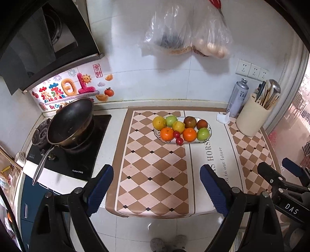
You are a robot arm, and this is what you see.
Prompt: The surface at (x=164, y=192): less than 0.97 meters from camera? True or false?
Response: true

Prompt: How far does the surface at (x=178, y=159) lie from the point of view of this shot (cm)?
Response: 47.8 centimeters

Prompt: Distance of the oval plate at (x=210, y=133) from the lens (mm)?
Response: 521 millimeters

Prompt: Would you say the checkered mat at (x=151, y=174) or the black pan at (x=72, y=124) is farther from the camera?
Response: the black pan

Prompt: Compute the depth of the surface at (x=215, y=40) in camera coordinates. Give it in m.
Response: 0.298 meters

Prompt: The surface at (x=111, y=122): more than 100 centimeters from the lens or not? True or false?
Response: false

